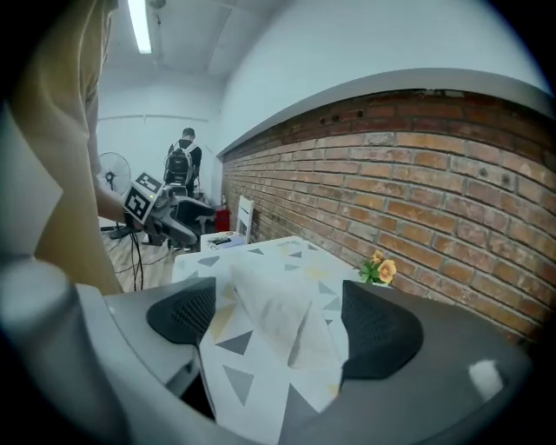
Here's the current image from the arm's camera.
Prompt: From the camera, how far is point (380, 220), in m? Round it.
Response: 0.39 m.

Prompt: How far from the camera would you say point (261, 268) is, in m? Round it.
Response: 0.43 m.

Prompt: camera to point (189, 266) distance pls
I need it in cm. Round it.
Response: 37 cm.

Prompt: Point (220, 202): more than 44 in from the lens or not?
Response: Yes.

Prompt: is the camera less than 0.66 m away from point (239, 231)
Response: No.

